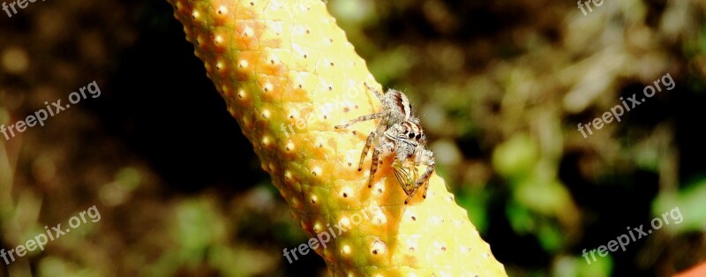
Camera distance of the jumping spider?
Measured from the camera, the jumping spider is 9 centimeters away.

